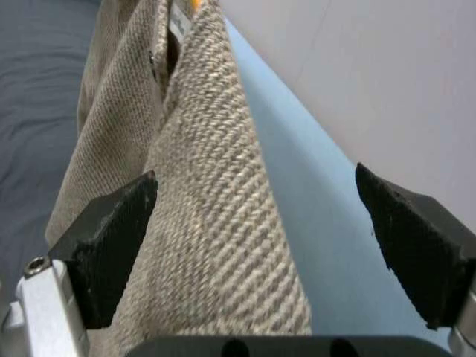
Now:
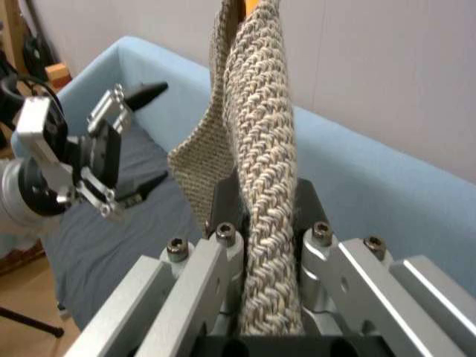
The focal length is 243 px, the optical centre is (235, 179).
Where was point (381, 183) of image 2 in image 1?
[330, 181]
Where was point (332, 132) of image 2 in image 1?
[305, 114]
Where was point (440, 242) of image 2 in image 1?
[360, 254]
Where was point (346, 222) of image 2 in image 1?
[289, 203]
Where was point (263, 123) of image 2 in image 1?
moved
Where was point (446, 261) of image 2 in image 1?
[359, 272]
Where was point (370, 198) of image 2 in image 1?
[316, 190]
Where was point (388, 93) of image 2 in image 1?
[363, 104]
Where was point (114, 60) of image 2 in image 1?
out of view
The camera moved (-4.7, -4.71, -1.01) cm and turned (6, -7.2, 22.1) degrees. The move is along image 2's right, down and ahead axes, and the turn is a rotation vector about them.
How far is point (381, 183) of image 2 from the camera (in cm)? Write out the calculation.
In image 1: (330, 181)
Lens distortion: small
With the camera's turn undone = (330, 181) rotated by (-6, 7.2, -22.1) degrees = (365, 163)
Parallax in y = 163 - 183 = -20 px
Pixels from centre = 163 - 179 = -16 px
Depth = (focal length × move down - pixels from centre × move ahead) / parallax = (243 × (-4.71) - (-16) × (-1.01)) / (-20) = (-1144.53 - 16.16) / (-20) = -1160.69 / (-20) = 58.0 cm
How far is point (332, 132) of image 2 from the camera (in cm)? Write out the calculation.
In image 1: (305, 114)
Lens distortion: small, but non-square pixels can throw off triangulation
Depth ≈ 68.1 cm
